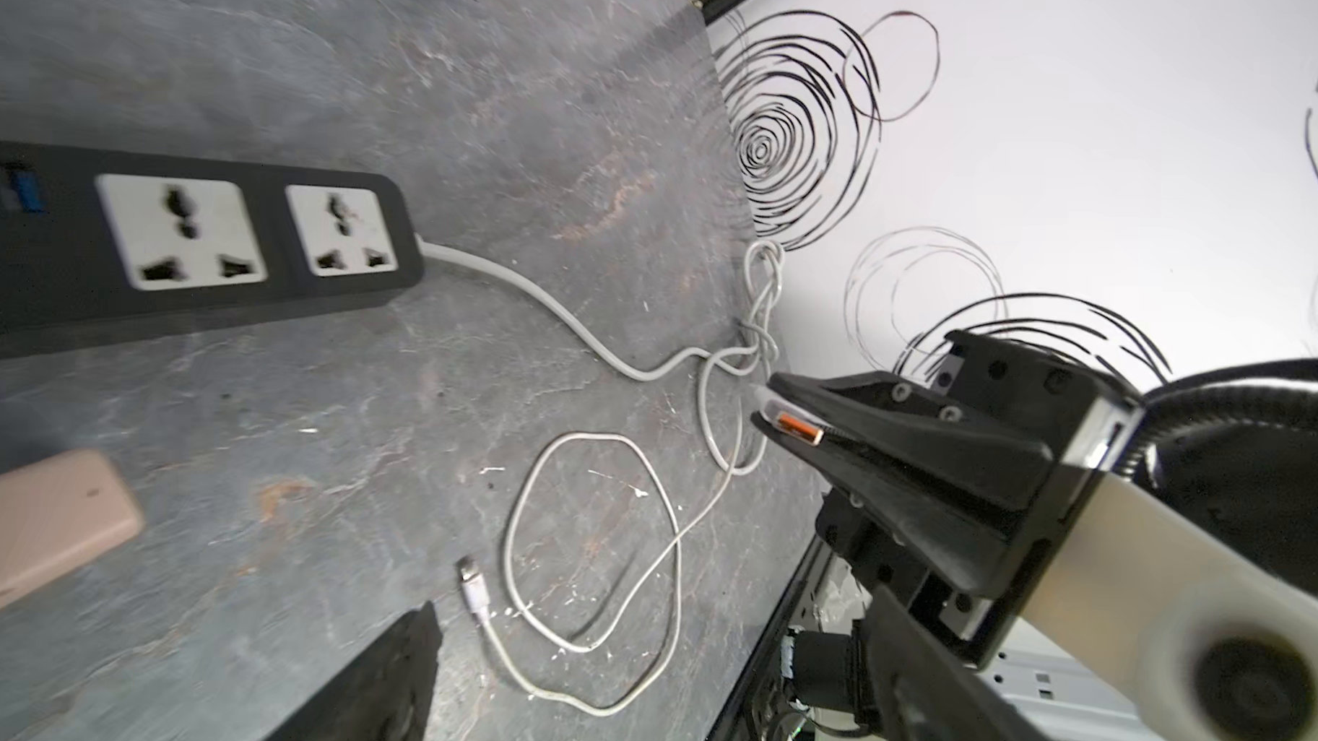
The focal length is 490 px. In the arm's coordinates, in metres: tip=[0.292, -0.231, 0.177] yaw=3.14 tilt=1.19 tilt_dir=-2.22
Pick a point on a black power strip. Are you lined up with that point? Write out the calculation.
Black power strip: pixel (111, 247)
Spot straight below the gripper: (276, 596)
Error right in the picture ≈ -0.075 m
Error up in the picture ≈ 0.093 m
Picture right, in the arm's axes = (cos(yaw), sin(yaw)) = (cos(3.14), sin(3.14)) = (-1.000, 0.002)
Picture up, in the arm's axes = (-sin(yaw), cos(yaw)) = (-0.002, -1.000)
Move = error right * picture right + error up * picture up = -0.075 * (-1.000, 0.002) + 0.093 * (-0.002, -1.000) = (0.075, -0.093) m
New position = tip + move = (0.292, -0.231) + (0.075, -0.093) = (0.367, -0.324) m
Distance to move = sqrt(0.075^2 + (-0.093)^2) = 0.119 m
Lined up (within 0.02 m)? 0.119 >= 0.02, so no
